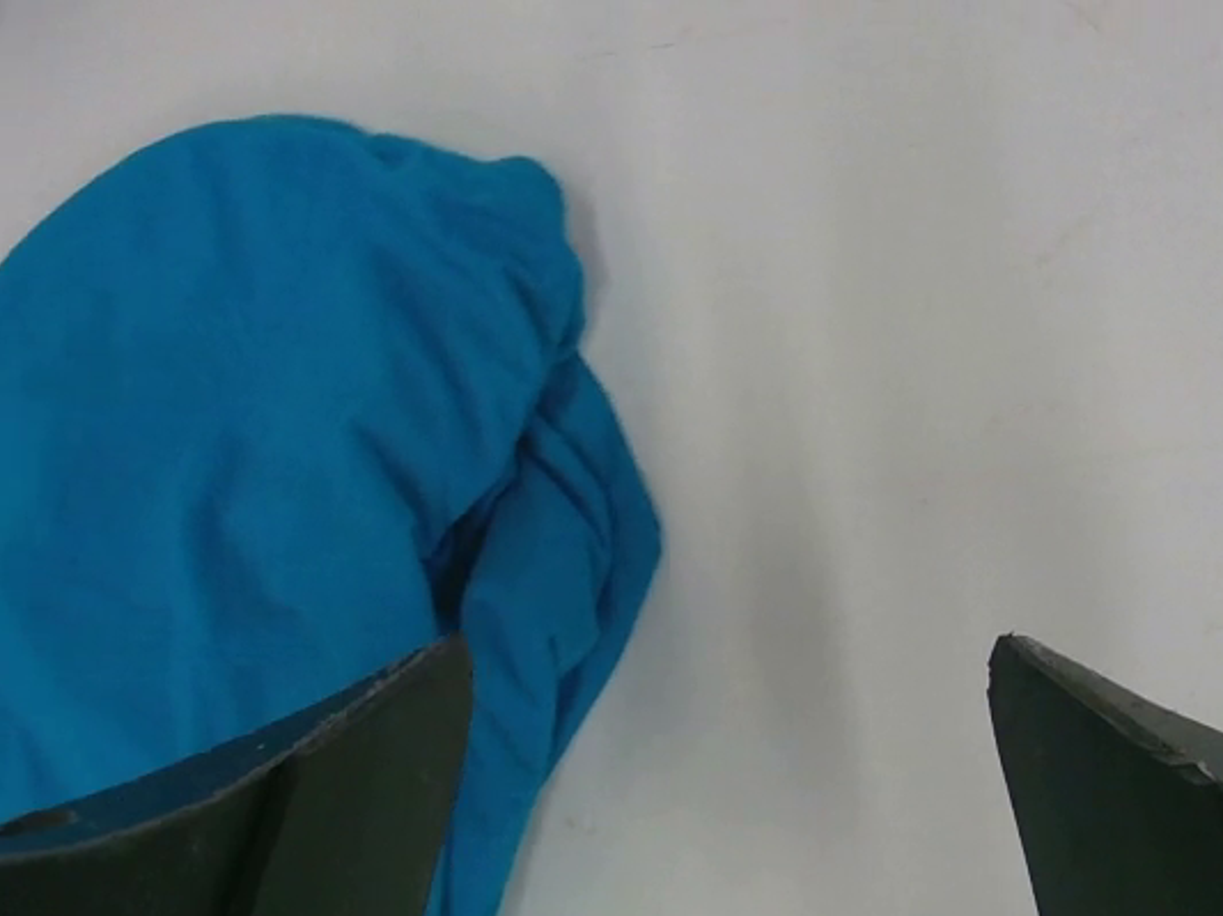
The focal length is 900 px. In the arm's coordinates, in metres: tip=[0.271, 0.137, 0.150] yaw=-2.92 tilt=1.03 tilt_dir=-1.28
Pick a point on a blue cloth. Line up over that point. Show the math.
Blue cloth: pixel (304, 430)
Where the gripper would land: (781, 667)
Error right in the picture ~ -0.131 m
Error up in the picture ~ 0.066 m
Picture right, in the arm's axes = (cos(yaw), sin(yaw)) = (cos(-2.92), sin(-2.92)) = (-0.976, -0.220)
Picture up, in the arm's axes = (-sin(yaw), cos(yaw)) = (0.220, -0.976)
Move = error right * picture right + error up * picture up = -0.131 * (-0.976, -0.220) + 0.066 * (0.220, -0.976) = (0.142, -0.036) m
Target = tip + move = (0.271, 0.137) + (0.142, -0.036) = (0.413, 0.101) m
Length of the move = sqrt(0.142**2 + (-0.036)**2) = 0.146 m
Already lined up (within 0.02 m)? 0.146 >= 0.02, so no
